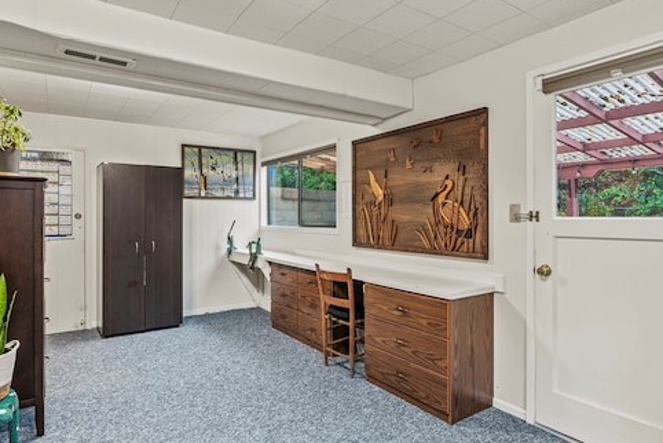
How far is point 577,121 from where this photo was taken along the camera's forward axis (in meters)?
2.50

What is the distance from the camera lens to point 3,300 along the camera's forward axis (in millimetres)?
2174

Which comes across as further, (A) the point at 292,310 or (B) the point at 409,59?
(A) the point at 292,310

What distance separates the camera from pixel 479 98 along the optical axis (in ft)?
9.71

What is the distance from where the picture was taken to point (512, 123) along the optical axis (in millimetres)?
2734

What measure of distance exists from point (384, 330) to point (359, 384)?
0.49 metres

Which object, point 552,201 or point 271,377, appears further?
point 271,377

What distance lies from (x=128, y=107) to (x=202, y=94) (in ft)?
6.03

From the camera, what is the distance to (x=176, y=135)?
543 cm

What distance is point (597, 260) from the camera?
2.35 m

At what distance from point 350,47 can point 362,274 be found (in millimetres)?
1668

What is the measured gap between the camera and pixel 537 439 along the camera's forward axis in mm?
2410

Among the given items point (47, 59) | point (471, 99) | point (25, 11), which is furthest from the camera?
point (471, 99)

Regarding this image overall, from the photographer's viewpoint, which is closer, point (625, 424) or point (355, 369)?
point (625, 424)

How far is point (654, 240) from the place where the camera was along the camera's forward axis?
2.12 m

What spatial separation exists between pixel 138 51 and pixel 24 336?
1810mm

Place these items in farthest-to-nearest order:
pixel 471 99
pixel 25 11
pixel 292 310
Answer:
pixel 292 310, pixel 471 99, pixel 25 11

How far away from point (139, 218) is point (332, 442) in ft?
11.2

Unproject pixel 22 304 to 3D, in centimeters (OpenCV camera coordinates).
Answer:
(-183, 50, 246)

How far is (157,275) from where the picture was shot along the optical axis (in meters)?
4.75

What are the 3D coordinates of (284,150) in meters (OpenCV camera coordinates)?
(-0.62, -0.92, 5.50)

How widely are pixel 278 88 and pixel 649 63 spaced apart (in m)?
2.16

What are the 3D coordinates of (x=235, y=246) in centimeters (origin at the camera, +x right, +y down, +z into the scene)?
(-133, 36, 582)
